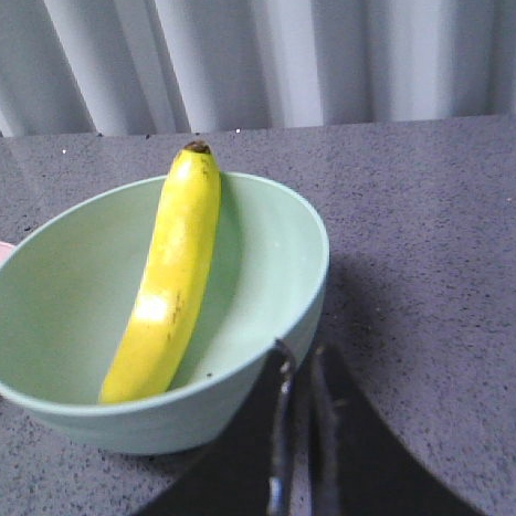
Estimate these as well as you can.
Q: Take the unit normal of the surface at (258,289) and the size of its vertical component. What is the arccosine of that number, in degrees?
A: 49°
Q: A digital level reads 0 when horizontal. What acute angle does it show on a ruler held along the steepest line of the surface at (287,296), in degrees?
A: 62°
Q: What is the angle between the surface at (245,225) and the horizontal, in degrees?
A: 73°
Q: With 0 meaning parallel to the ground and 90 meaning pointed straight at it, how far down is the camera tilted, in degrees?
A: 38°
